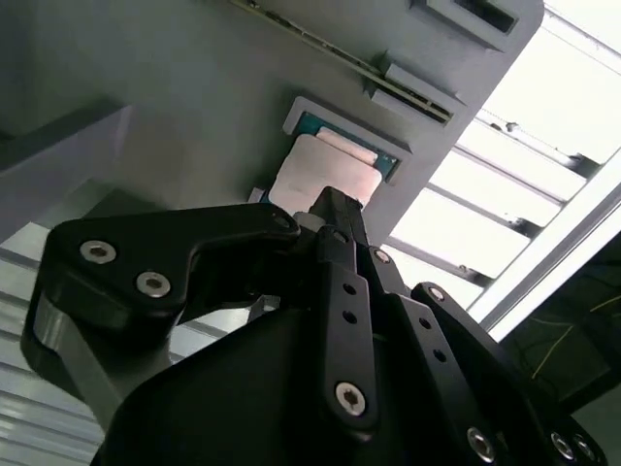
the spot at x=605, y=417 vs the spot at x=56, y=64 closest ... the spot at x=56, y=64
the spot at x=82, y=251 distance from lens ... 70 millimeters
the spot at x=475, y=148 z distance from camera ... 185 millimeters
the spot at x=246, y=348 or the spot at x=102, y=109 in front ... the spot at x=246, y=348
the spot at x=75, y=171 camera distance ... 156 millimeters
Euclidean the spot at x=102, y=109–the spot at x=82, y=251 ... 125 millimeters
